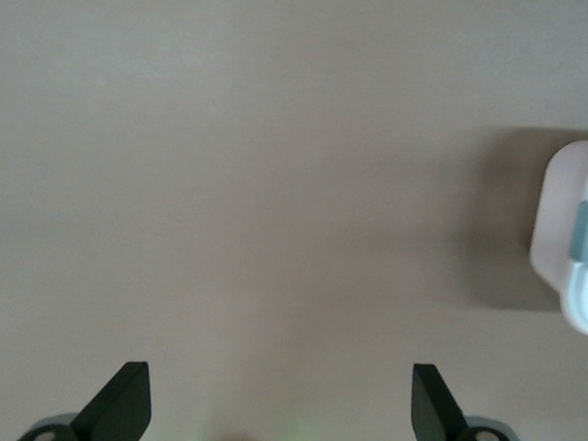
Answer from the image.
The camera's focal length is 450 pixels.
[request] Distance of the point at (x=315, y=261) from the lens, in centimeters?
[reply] ~62.2cm
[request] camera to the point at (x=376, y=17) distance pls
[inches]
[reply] ~21.3in
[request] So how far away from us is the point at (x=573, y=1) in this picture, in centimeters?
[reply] ~53.2cm
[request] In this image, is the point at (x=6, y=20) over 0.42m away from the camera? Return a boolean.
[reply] true
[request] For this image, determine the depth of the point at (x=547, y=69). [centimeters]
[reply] ~55.3cm
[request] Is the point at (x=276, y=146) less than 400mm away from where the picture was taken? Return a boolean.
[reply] false
